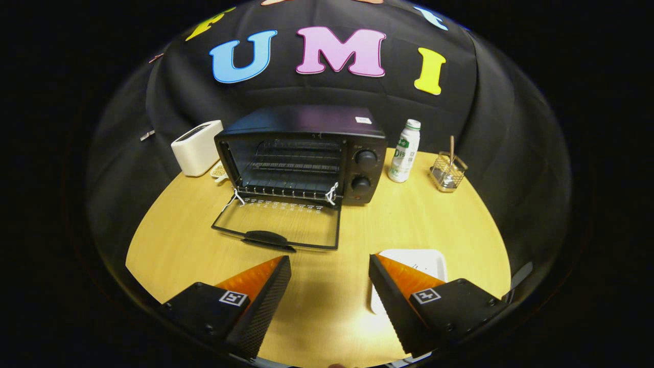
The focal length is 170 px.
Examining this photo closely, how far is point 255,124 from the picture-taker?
0.290 metres

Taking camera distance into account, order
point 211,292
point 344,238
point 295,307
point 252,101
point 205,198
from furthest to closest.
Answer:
point 252,101 > point 205,198 > point 344,238 > point 295,307 > point 211,292

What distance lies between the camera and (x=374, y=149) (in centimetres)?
27.2

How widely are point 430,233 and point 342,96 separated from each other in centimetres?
63.1

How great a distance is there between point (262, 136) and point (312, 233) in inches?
9.24

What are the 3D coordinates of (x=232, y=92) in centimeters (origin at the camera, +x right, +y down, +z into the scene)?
(-42.5, -48.5, 50.0)

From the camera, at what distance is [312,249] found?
301mm

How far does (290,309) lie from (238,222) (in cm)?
24.5

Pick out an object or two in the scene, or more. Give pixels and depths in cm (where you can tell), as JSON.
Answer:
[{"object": "small dish", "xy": [219, 172], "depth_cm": 45.6}, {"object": "black toaster oven", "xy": [306, 153]}, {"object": "small wire basket", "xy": [448, 173]}, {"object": "upright white bottle", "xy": [404, 151], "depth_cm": 40.0}, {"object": "white two-slot toaster", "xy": [196, 148], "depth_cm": 40.4}]

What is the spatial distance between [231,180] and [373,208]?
346mm

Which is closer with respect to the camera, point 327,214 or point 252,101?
point 327,214

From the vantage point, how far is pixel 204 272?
0.232 m

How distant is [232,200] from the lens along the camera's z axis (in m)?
0.345

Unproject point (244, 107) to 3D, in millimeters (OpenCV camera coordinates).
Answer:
(-373, -412, 569)

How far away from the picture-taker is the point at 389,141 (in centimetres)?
74.5

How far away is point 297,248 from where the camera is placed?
0.987ft

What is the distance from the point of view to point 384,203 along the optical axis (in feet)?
1.296

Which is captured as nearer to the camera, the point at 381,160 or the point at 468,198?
the point at 381,160
